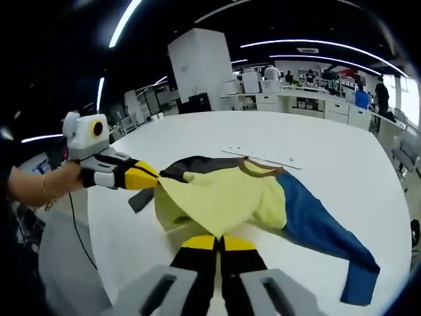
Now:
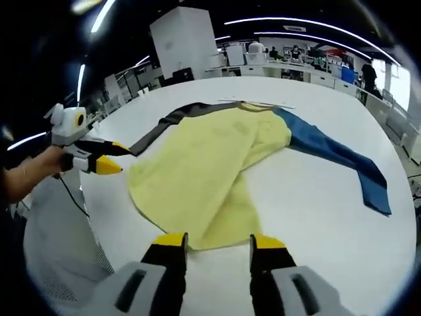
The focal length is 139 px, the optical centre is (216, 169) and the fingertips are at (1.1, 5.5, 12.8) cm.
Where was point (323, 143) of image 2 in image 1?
[321, 230]
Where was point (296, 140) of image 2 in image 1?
[293, 226]
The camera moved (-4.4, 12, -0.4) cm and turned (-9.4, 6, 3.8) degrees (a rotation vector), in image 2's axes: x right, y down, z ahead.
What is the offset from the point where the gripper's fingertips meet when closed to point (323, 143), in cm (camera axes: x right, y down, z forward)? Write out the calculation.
Same point in image 1: (321, 230)
Lens distortion: too large to triangulate
Depth by eye ≈ 22.4 cm
Right of the camera ≈ 22.4 cm
Down from the camera ≈ -5.6 cm
From the fingertips = (right, down, depth) - fingertips = (22.4, -5.6, 22.4) - (1.1, 5.5, 12.8) = (21.3, -11.1, 9.6) cm
Is that point where the fingertips would close? no
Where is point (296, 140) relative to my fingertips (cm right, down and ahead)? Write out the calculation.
Same point in image 1: (293, 226)
Lens distortion: too large to triangulate
Depth by eye ≈ 23.9 cm
Right of the camera ≈ 15.9 cm
Down from the camera ≈ -5.8 cm
From the fingertips = (right, down, depth) - fingertips = (15.9, -5.8, 23.9) - (1.1, 5.5, 12.8) = (14.8, -11.3, 11.1) cm
Is that point where the fingertips would close? no
